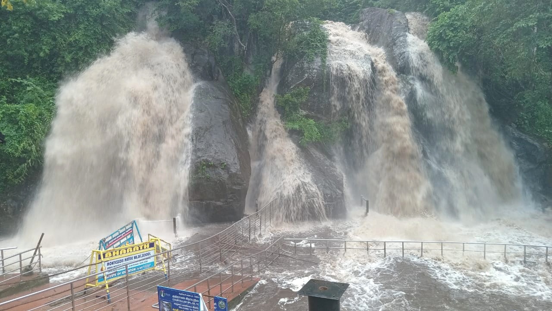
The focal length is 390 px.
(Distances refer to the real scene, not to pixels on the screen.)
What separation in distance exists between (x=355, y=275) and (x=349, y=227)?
17.1ft

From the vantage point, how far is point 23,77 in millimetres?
20172

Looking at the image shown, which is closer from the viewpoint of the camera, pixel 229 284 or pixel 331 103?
pixel 229 284

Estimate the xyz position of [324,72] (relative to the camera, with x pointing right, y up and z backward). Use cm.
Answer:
(268, 454, -2108)

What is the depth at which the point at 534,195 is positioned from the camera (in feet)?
71.5

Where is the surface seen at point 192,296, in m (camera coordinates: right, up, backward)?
(-1.22, -2.07, -5.68)

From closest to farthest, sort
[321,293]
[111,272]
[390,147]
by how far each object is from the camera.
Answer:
[321,293]
[111,272]
[390,147]

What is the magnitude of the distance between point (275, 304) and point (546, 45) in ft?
56.7

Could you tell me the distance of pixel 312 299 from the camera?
5.47 meters

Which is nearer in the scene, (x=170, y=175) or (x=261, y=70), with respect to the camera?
(x=170, y=175)

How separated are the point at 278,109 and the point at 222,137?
4.42m

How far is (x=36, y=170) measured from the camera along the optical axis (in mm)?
17344

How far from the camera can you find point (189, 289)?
28.6 feet

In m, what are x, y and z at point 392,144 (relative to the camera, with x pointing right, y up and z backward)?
(6.17, 0.61, -20.44)

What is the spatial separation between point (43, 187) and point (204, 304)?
14751mm

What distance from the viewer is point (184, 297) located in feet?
18.9

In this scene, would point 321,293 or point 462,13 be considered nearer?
point 321,293

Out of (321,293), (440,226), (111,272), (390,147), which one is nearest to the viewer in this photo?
(321,293)

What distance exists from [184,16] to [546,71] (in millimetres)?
20343

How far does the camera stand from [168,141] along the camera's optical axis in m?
18.3

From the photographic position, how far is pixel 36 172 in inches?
683

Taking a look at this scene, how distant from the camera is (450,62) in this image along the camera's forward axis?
852 inches

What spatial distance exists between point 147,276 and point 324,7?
61.6 feet
